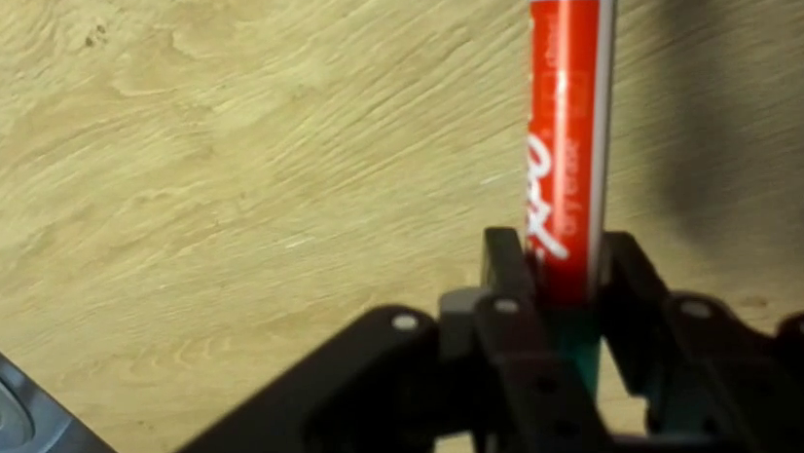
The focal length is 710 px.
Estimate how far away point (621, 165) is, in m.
0.274
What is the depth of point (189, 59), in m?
0.305
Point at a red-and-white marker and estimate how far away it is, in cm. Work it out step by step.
Position in the image: (566, 113)
Endpoints: (531, 104), (609, 106)
Size in pixels = sqrt((609 - 531)^2 + (106 - 104)^2) = 78 px
Actual size: about 1.5 cm
Distance = focal length * actual size / size in pixels = 710 * 1.5 / 78 = 13.7 cm
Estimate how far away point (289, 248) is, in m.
0.365
